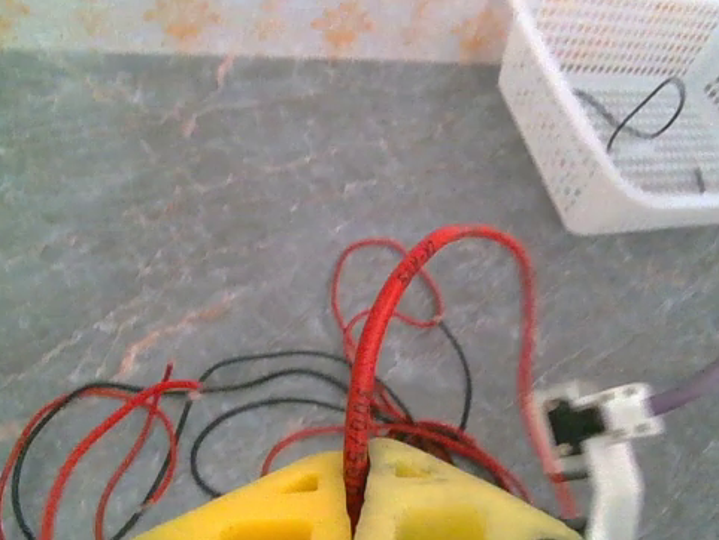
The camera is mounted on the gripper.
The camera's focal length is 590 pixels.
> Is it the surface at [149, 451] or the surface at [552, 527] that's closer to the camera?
The surface at [552, 527] is closer to the camera.
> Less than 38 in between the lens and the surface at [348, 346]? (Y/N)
Y
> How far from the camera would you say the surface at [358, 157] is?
I'd say 19.9 in.
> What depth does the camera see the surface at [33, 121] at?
Depth: 17.2 in.
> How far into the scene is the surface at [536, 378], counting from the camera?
17.6 in.
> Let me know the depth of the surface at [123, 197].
The surface at [123, 197] sits about 16.8 in away.
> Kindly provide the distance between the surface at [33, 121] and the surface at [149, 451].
Straight line: 10.5 in.
